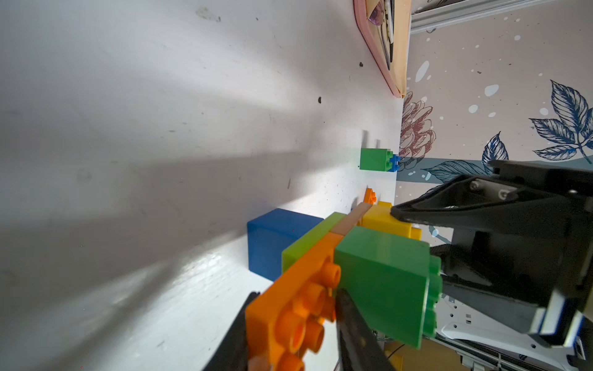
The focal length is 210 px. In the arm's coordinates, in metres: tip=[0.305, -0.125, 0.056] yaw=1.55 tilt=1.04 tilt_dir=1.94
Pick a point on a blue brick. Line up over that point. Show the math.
Blue brick: pixel (275, 240)
Where the gripper would land: (295, 299)
Error right in the picture ~ 0.020 m (measured parallel to the ground, though from here the point appears left of the landing spot)
Error up in the picture ~ 0.014 m
Picture right, in the arm's axes = (cos(yaw), sin(yaw)) = (cos(1.55), sin(1.55)) = (0.021, 1.000)
Picture up, in the arm's axes = (-sin(yaw), cos(yaw)) = (-1.000, 0.021)
Move = error right * picture right + error up * picture up = 0.020 * (0.021, 1.000) + 0.014 * (-1.000, 0.021) = (-0.014, 0.020) m
Target = tip + move = (0.305, -0.125) + (-0.014, 0.020) = (0.291, -0.105) m
Length of the move = sqrt((-0.014)**2 + 0.020**2) = 0.024 m
Lined up already (within 0.02 m)? 0.024 >= 0.02, so no
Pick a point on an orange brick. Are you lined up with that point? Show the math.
Orange brick: pixel (288, 315)
Where the gripper would land: (295, 299)
Error right in the picture ~ -0.023 m
Error up in the picture ~ 0.015 m (measured parallel to the ground, though from here the point appears below the landing spot)
Picture right, in the arm's axes = (cos(yaw), sin(yaw)) = (cos(1.55), sin(1.55)) = (0.021, 1.000)
Picture up, in the arm's axes = (-sin(yaw), cos(yaw)) = (-1.000, 0.021)
Move = error right * picture right + error up * picture up = -0.023 * (0.021, 1.000) + 0.015 * (-1.000, 0.021) = (-0.015, -0.023) m
Target = tip + move = (0.305, -0.125) + (-0.015, -0.023) = (0.290, -0.148) m
Length of the move = sqrt((-0.015)**2 + (-0.023)**2) = 0.027 m
Lined up (within 0.02 m)? 0.027 >= 0.02, so no
